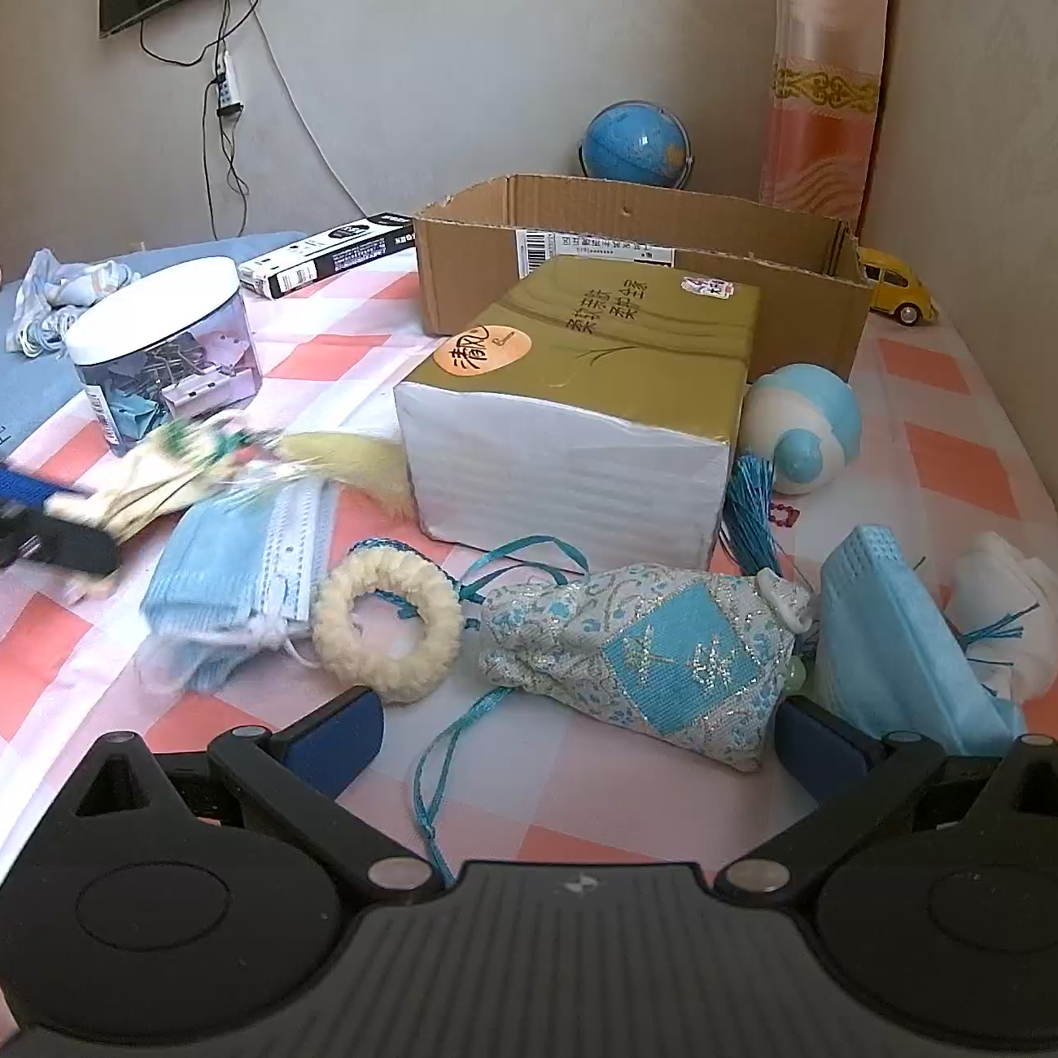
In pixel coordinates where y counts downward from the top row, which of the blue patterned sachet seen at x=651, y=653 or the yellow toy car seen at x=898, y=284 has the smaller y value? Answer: the yellow toy car
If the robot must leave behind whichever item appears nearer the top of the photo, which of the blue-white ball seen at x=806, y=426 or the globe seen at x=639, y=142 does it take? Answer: the blue-white ball
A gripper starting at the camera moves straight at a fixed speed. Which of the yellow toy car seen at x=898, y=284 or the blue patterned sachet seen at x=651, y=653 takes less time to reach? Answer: the blue patterned sachet
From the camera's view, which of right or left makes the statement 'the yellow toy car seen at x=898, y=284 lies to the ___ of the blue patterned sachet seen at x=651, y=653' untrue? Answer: left
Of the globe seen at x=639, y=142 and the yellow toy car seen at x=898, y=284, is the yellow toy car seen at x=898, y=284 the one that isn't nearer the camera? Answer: no
